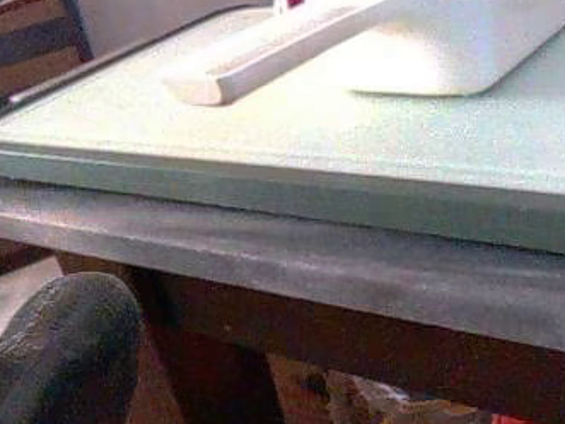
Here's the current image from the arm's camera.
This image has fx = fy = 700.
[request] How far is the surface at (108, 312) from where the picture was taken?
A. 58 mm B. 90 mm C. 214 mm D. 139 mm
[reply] B
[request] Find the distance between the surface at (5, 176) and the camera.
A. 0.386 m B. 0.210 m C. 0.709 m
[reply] A
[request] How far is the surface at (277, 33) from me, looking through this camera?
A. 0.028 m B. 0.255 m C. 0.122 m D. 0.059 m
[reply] B
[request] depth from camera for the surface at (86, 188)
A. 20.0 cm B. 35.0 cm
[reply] B
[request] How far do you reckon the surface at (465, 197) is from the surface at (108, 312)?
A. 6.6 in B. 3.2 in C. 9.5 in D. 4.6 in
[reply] A
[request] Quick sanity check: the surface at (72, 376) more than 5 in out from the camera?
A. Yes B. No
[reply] B
